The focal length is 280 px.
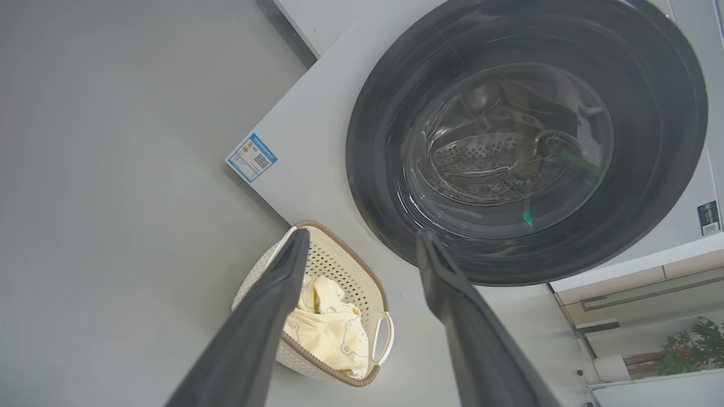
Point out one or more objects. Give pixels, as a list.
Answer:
- plant (689, 345)

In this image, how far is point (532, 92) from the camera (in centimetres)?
39.4

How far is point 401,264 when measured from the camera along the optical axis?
2.028 feet

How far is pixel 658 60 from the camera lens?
29.7 cm

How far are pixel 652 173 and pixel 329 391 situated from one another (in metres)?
0.665

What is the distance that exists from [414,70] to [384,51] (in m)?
0.051

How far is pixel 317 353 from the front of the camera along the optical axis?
0.483 m

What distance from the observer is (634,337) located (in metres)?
3.475

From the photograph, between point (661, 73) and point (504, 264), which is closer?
point (661, 73)

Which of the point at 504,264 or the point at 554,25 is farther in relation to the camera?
the point at 504,264

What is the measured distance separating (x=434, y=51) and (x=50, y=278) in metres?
0.572

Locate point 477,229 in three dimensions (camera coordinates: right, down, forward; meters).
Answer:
(0.225, 0.065, 0.533)

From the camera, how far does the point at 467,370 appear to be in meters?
0.064

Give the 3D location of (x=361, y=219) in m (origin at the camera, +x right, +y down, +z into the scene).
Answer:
(0.004, 0.047, 0.573)

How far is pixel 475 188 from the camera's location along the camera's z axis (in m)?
0.516

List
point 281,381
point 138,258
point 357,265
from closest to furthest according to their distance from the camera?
point 138,258
point 281,381
point 357,265

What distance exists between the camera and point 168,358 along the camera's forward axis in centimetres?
39.1

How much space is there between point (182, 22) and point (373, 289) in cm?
83.6
